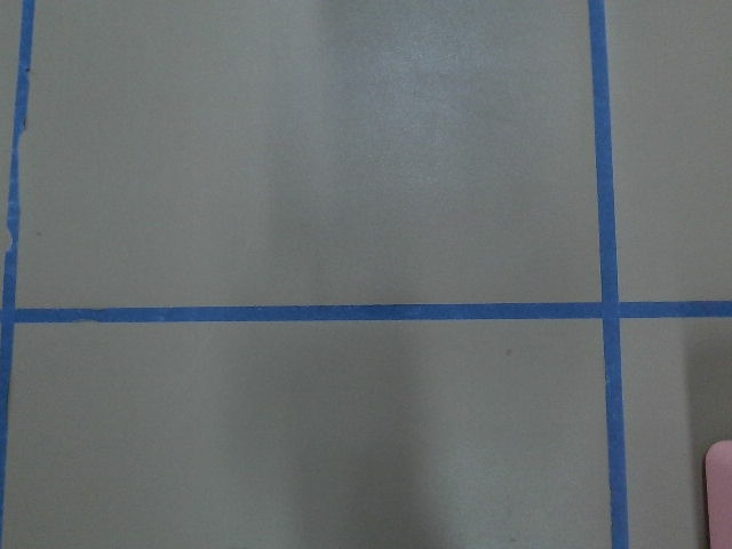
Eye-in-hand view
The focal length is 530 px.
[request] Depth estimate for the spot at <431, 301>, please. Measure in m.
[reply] around 0.34 m
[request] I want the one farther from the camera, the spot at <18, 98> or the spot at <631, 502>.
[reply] the spot at <18, 98>
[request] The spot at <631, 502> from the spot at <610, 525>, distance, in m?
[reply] around 0.02 m
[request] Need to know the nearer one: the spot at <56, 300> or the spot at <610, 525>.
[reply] the spot at <610, 525>
